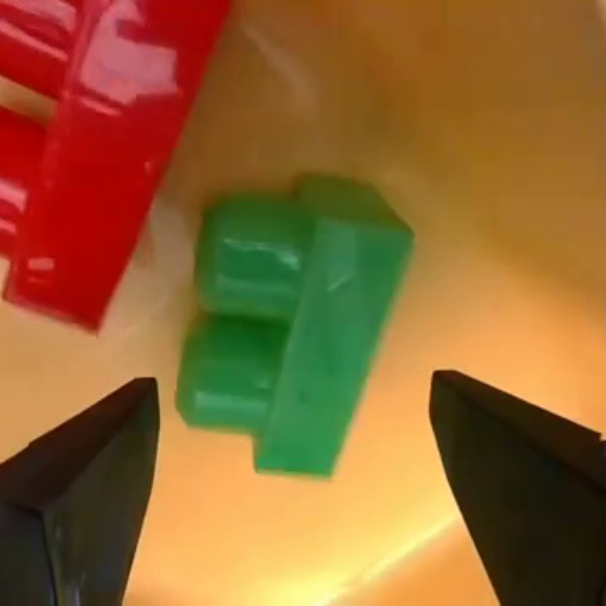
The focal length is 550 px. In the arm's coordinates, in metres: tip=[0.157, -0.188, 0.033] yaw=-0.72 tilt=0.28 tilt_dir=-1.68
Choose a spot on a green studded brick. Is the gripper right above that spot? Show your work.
Green studded brick: pixel (295, 320)
Going straight down, the gripper lands at: (276, 377)
Offset right in the image ~ 0.003 m
Offset up in the image ~ 0.013 m
Image right, in the arm's axes = (cos(yaw), sin(yaw)) = (cos(-0.72), sin(-0.72)) = (0.752, -0.659)
Image up, in the arm's axes = (-sin(yaw), cos(yaw)) = (0.659, 0.752)
Move = offset right * image right + offset up * image up = 0.003 * (0.752, -0.659) + 0.013 * (0.659, 0.752) = (0.011, 0.008) m
Target = tip + move = (0.157, -0.188) + (0.011, 0.008) = (0.168, -0.180) m
Length of the move = sqrt(0.011**2 + 0.008**2) = 0.014 m
Lined up (within 0.02 m)? 0.014 < 0.02, so yes
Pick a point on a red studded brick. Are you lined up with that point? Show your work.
Red studded brick: pixel (69, 143)
Going straight down, the gripper lands at: (276, 377)
Offset right in the image ~ -0.035 m
Offset up in the image ~ 0.050 m
Image right, in the arm's axes = (cos(yaw), sin(yaw)) = (cos(-0.72), sin(-0.72)) = (0.752, -0.659)
Image up, in the arm's axes = (-sin(yaw), cos(yaw)) = (0.659, 0.752)
Move = offset right * image right + offset up * image up = -0.035 * (0.752, -0.659) + 0.050 * (0.659, 0.752) = (0.007, 0.061) m
Target = tip + move = (0.157, -0.188) + (0.007, 0.061) = (0.164, -0.127) m
Length of the move = sqrt(0.007**2 + 0.061**2) = 0.061 m
Lined up (within 0.02 m)? 0.061 >= 0.02, so no
